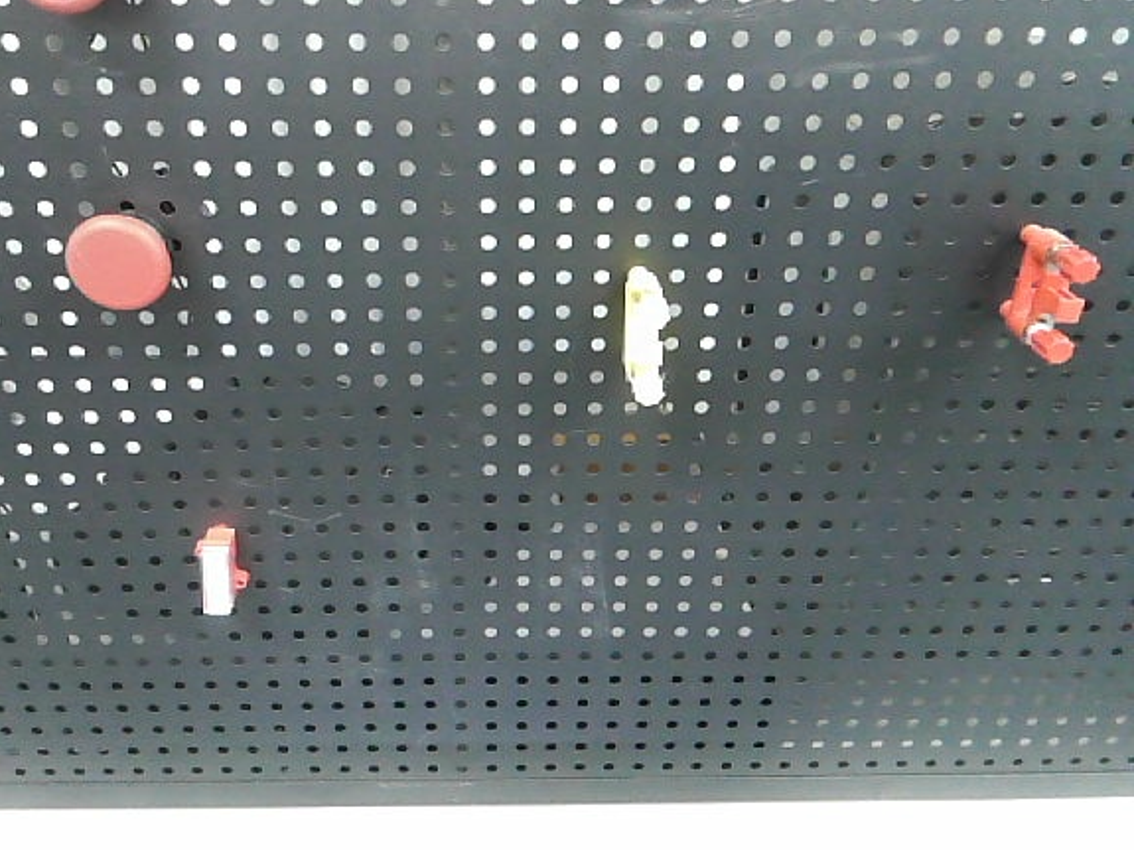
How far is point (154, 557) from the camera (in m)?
0.462
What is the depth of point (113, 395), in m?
0.424
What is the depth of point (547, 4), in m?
0.357
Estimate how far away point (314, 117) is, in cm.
37.1
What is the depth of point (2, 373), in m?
0.419
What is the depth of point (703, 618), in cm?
48.3
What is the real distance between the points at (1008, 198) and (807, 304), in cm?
8.8
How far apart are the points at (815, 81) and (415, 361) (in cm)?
19.7
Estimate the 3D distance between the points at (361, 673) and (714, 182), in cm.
29.9
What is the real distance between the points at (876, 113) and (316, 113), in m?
0.217
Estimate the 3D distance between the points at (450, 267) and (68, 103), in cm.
15.9
